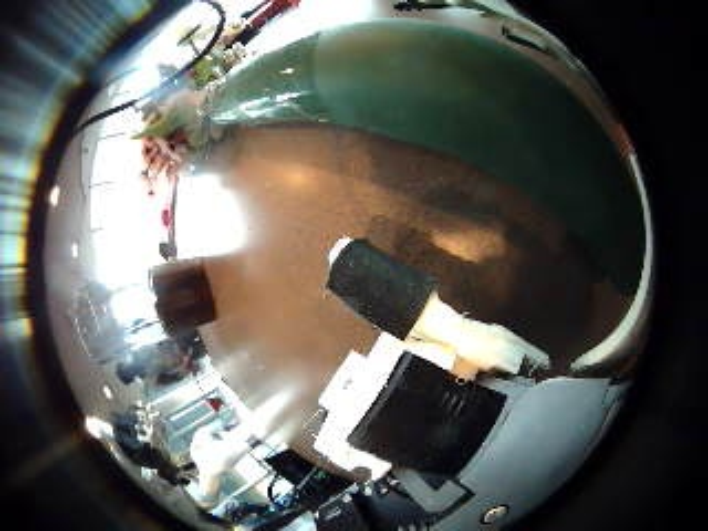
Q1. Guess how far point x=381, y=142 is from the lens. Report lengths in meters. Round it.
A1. 0.06 m from the camera.

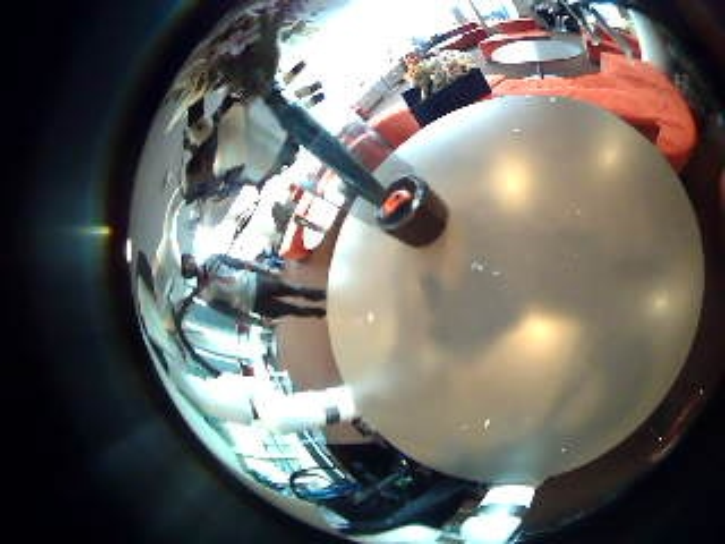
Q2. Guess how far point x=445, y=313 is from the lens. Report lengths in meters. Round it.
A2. 0.27 m from the camera.

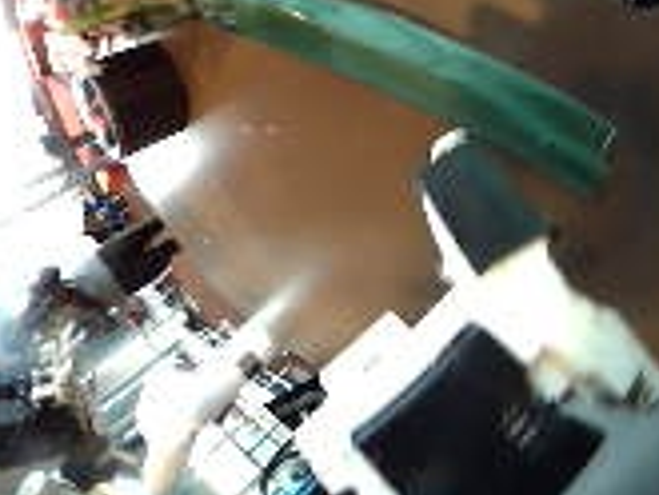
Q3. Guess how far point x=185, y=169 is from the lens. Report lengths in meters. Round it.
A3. 0.38 m from the camera.

